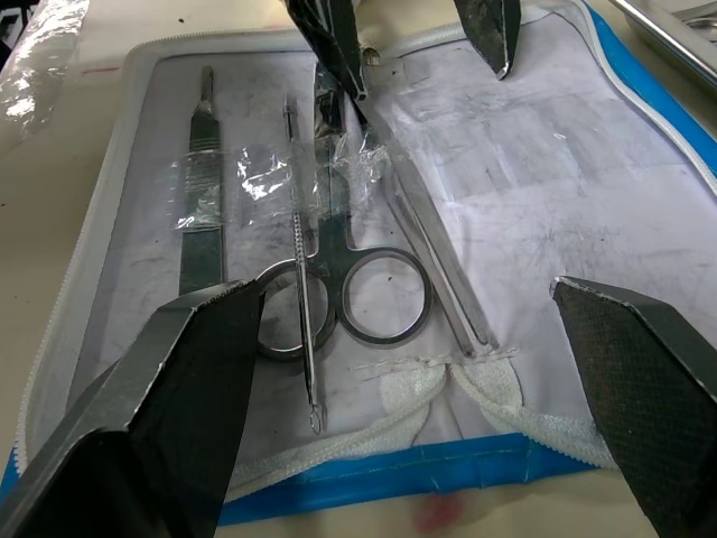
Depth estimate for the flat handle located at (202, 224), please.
Roughly 11.8 cm
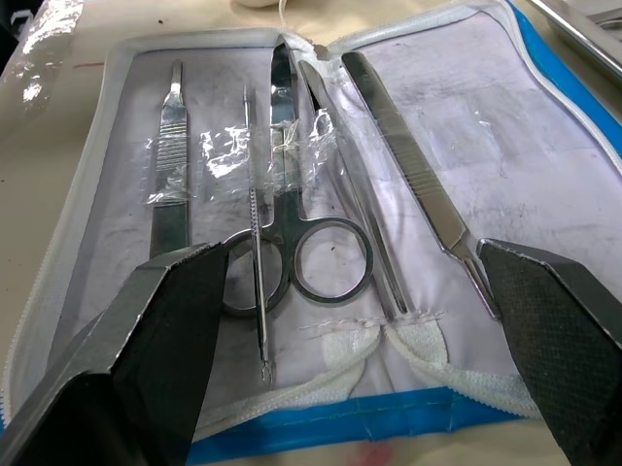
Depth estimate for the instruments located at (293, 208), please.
Roughly 11.4 cm
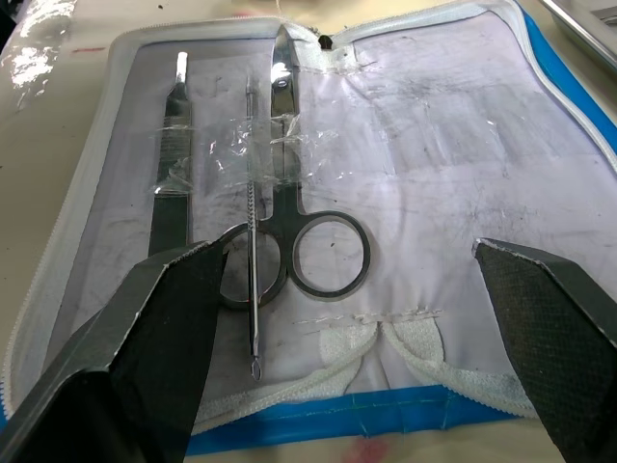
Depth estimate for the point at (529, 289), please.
Roughly 7.6 cm
